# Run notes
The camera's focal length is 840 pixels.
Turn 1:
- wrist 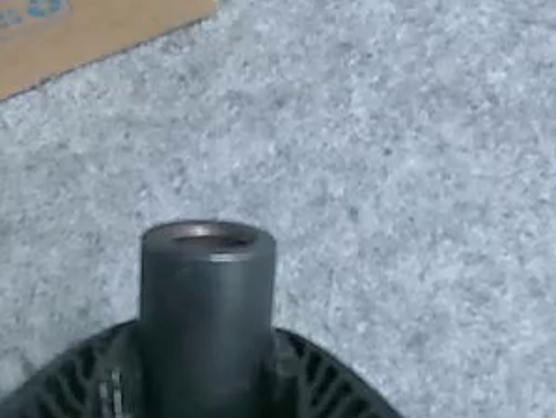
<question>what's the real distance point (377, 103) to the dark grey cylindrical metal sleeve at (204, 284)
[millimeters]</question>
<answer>95 mm</answer>
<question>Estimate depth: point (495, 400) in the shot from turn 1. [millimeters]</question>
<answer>160 mm</answer>
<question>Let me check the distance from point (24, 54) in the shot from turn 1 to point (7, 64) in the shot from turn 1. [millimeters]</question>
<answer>5 mm</answer>
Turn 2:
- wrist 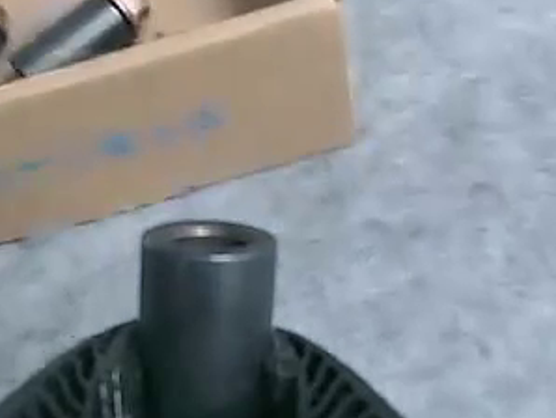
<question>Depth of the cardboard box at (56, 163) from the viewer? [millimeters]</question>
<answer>205 mm</answer>
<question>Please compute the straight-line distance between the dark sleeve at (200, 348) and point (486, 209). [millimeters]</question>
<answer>116 mm</answer>
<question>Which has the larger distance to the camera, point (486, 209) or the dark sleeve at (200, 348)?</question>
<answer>point (486, 209)</answer>
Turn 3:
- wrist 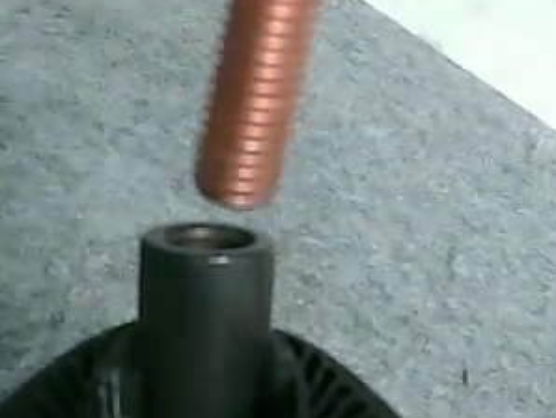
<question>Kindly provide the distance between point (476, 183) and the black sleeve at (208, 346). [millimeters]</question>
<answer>304 mm</answer>
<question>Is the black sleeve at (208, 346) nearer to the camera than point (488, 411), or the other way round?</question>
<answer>the black sleeve at (208, 346)</answer>
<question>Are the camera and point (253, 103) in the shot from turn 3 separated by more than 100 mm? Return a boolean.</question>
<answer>false</answer>
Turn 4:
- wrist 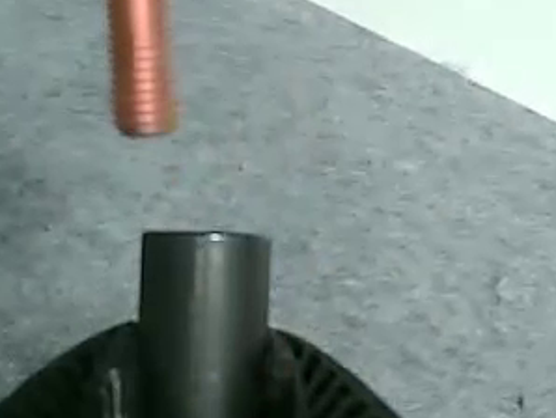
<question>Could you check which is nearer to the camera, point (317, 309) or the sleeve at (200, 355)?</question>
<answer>the sleeve at (200, 355)</answer>
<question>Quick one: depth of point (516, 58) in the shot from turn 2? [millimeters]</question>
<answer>231 mm</answer>
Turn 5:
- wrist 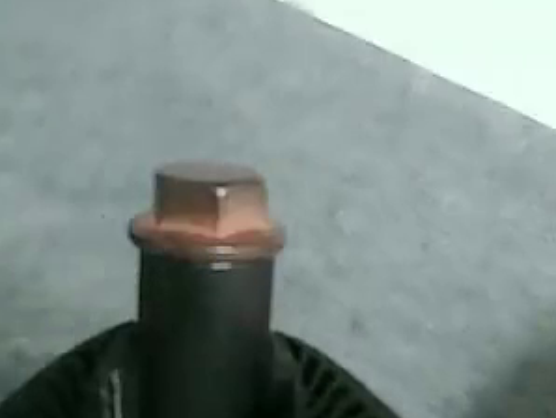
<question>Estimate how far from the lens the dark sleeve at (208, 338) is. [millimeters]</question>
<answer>113 mm</answer>
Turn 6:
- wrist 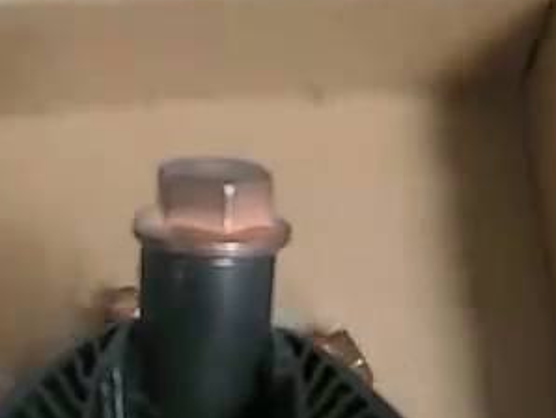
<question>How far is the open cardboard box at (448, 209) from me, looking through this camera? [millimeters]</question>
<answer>221 mm</answer>
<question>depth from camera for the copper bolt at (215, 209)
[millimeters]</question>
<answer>112 mm</answer>
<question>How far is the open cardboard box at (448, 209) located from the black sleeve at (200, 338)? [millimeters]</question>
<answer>122 mm</answer>
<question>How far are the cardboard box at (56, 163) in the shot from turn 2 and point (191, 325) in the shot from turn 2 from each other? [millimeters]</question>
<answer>111 mm</answer>
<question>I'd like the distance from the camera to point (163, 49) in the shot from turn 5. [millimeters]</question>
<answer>428 mm</answer>
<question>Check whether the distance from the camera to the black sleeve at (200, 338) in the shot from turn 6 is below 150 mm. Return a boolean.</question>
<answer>true</answer>
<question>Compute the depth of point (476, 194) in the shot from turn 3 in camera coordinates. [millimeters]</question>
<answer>387 mm</answer>
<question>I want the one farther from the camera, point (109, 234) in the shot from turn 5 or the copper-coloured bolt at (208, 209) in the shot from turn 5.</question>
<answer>point (109, 234) in the shot from turn 5</answer>
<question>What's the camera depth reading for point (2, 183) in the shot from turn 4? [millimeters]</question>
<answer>322 mm</answer>
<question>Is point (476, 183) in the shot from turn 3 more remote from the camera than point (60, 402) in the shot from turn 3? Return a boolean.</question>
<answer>true</answer>
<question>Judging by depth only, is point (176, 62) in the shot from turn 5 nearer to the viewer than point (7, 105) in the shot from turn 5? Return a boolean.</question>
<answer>false</answer>
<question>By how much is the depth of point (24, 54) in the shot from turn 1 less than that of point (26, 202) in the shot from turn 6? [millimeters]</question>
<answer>33 mm</answer>
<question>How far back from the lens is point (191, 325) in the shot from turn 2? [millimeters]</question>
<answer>107 mm</answer>
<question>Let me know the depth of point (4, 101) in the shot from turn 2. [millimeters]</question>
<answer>186 mm</answer>
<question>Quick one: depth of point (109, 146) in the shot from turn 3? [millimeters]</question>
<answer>314 mm</answer>
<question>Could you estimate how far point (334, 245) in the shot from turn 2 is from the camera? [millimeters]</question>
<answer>207 mm</answer>
